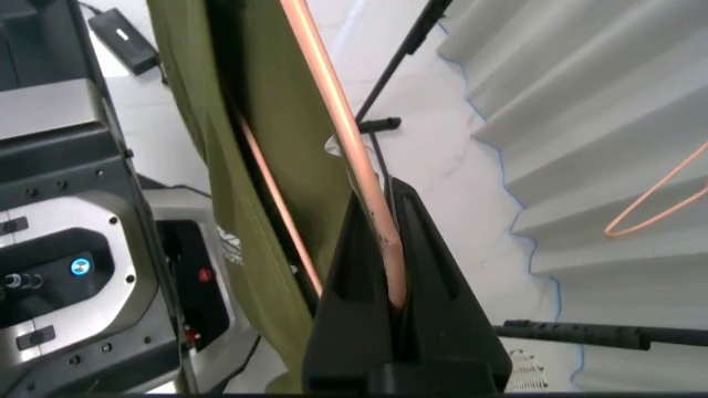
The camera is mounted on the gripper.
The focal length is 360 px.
Operator: What distance is the spot at pixel (703, 355) from the camera at?
Robot: ~3.1 ft
Operator: Which is closest to the camera between the spot at pixel (196, 285) and the spot at pixel (544, 351)?
Robot: The spot at pixel (196, 285)
Operator: Tell me the distance from the camera to the spot at pixel (552, 273).
Robot: ~4.2 ft
Operator: Where along the depth axis is the spot at pixel (595, 307), counting from the camera?
Robot: ~4.0 ft
Operator: Tell me the distance from the viewpoint to the spot at pixel (145, 54).
Robot: ~3.6 ft
